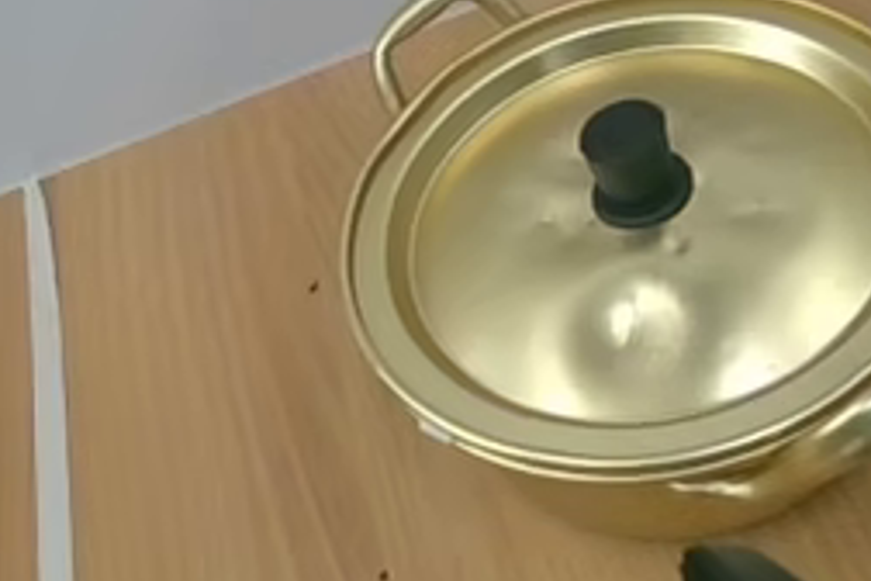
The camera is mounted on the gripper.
<question>Would the black knob get closer to the centre if the camera's view shifted left?
A) yes
B) no</question>
<answer>B</answer>
<question>Would you need to add to the black knob's x-coordinate to reach the centre's x?
A) yes
B) no</question>
<answer>B</answer>
